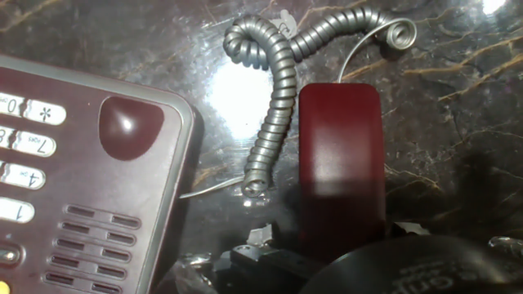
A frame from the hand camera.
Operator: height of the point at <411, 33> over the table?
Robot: 0.017 m
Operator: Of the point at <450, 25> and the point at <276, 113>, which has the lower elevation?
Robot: the point at <450, 25>
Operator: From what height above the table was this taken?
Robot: 0.239 m
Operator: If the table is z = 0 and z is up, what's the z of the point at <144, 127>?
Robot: 0.029 m
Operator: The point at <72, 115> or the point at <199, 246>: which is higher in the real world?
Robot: the point at <72, 115>
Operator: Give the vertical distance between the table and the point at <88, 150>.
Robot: 0.033 m
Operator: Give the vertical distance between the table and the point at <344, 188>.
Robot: 0.045 m
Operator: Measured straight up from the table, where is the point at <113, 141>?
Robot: 0.031 m
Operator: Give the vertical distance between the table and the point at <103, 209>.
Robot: 0.036 m
